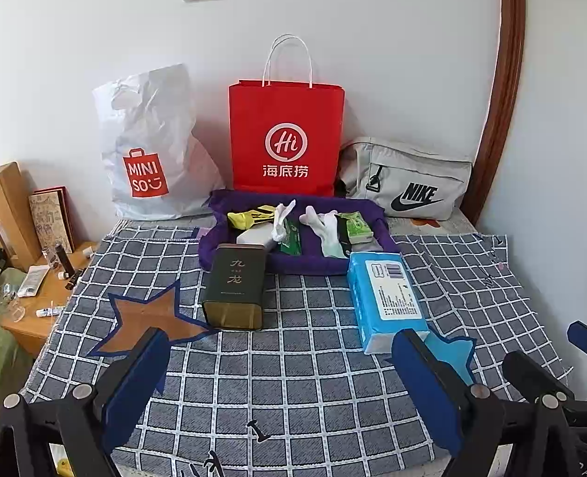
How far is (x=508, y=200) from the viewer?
65.3 cm

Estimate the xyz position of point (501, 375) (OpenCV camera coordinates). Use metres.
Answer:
(0.332, 0.209, 0.324)

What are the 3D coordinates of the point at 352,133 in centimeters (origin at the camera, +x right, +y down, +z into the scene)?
(14.9, -26.5, 67.8)

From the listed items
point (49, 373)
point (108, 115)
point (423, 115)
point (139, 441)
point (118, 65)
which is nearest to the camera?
point (139, 441)

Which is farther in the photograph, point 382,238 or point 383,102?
point 383,102

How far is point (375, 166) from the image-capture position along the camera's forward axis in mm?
612

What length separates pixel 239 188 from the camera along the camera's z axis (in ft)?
2.037

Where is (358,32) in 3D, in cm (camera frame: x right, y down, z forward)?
(15.5, -47.6, 52.5)

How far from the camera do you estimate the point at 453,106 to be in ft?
2.099

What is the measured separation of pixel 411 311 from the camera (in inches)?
14.18

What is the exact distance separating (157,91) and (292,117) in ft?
0.851

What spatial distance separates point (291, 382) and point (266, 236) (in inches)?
10.13

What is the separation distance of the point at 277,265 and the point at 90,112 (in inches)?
24.78

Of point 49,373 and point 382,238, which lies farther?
point 382,238

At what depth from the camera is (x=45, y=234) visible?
668 millimetres

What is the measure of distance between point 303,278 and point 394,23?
2.051 feet

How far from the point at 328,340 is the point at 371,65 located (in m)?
0.604

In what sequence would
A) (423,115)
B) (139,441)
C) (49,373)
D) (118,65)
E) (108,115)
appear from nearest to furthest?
(139,441) < (49,373) < (108,115) < (118,65) < (423,115)

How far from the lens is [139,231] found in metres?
0.533

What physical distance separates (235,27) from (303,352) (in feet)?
2.132

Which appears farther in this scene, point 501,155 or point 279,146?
point 501,155

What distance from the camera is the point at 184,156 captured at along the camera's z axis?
475 millimetres

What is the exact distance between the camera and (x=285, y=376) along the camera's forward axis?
33.2cm
